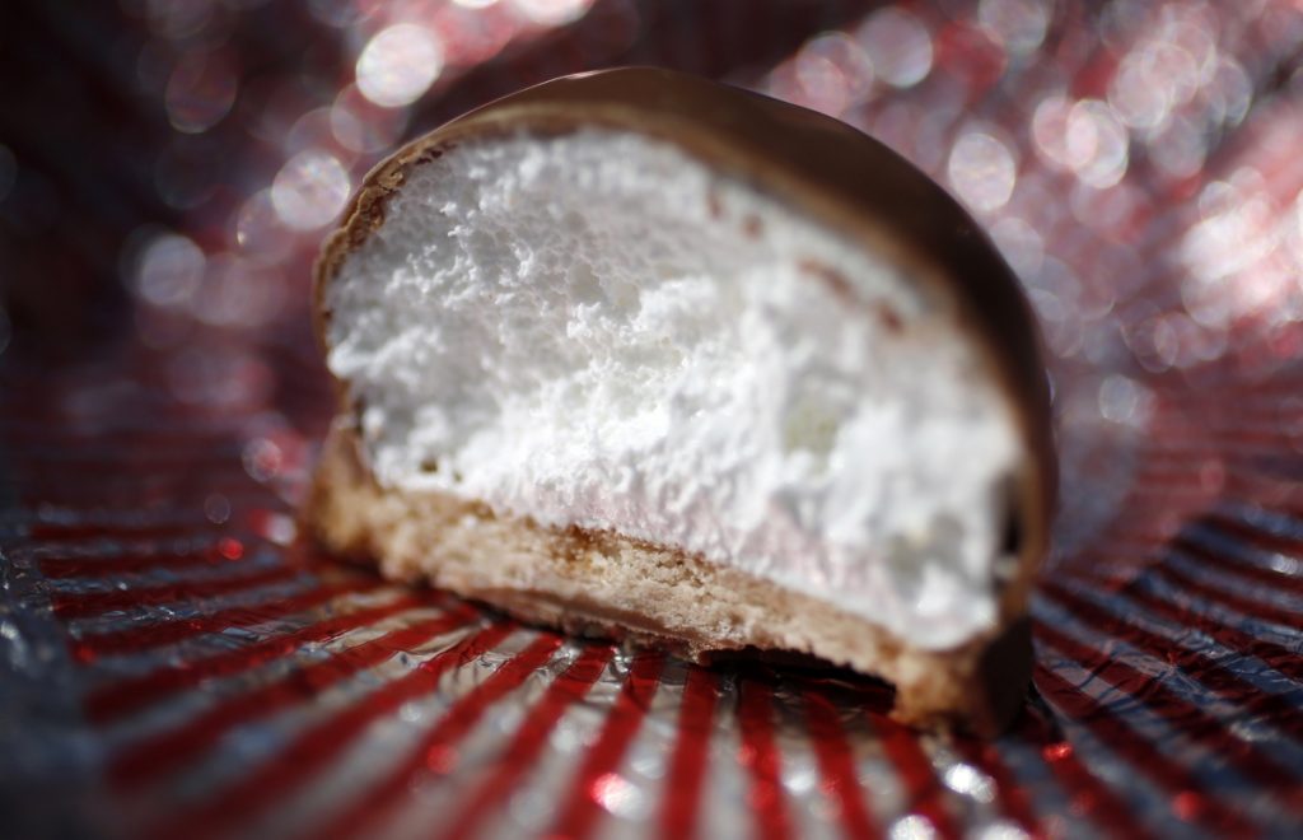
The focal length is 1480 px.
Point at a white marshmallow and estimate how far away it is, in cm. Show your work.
Location: (681, 374)
Edge pixels: (363, 248), (1003, 509)
Apparent span = √((1003 − 363)² + (509 − 248)²) = 691 px
Real span ≈ 4.3 cm
Depth = focal length × real span / apparent span = 1480 × 4.3 / 691 = 9.2 cm
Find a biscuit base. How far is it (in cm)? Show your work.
Location: (648, 596)
Edge pixels: (309, 502), (1023, 694)
Apparent span = √((1023 − 309)² + (694 − 502)²) = 739 px
Real span ≈ 5.0 cm
Depth = focal length × real span / apparent span = 1480 × 5.0 / 739 = 10.0 cm
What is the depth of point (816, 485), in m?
0.089
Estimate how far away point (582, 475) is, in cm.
9.9
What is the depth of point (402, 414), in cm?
10.7
